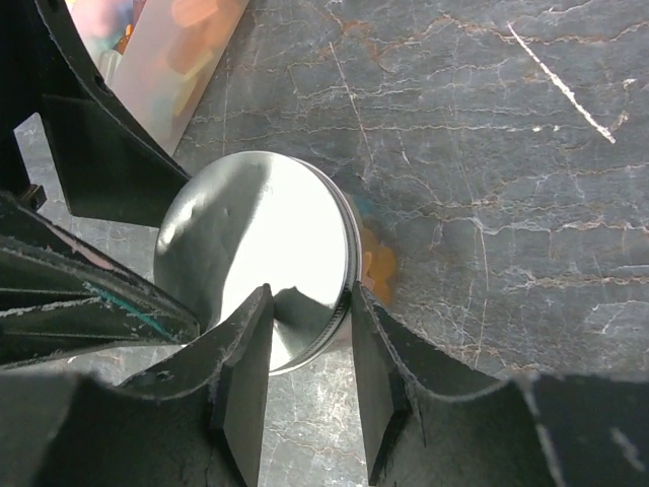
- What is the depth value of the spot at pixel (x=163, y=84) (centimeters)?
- The camera is 25.1 centimeters from the spot at pixel (x=163, y=84).
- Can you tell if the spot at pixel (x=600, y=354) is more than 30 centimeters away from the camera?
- no
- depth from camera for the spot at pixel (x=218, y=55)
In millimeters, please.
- 268 millimeters or so.
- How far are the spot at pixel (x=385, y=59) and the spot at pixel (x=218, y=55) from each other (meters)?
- Estimated: 0.111 meters.
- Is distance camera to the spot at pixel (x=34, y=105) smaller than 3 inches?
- no
